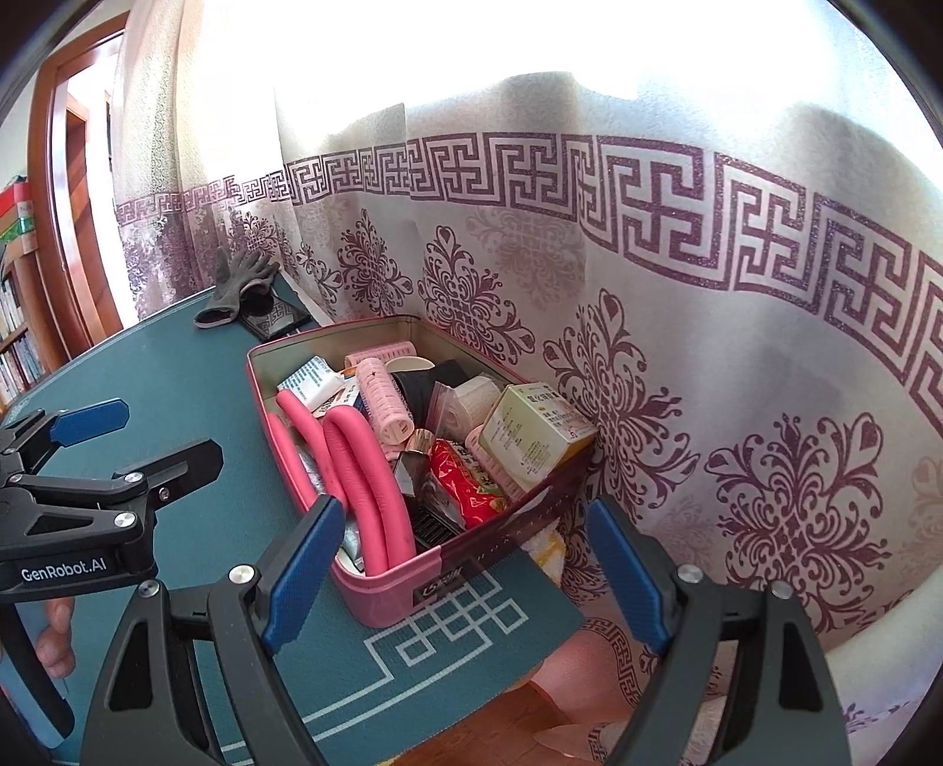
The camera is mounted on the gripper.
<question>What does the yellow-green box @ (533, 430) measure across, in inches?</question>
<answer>Roughly 2.2 inches.</answer>
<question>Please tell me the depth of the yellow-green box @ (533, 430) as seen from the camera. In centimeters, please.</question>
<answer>Roughly 20.1 centimeters.</answer>
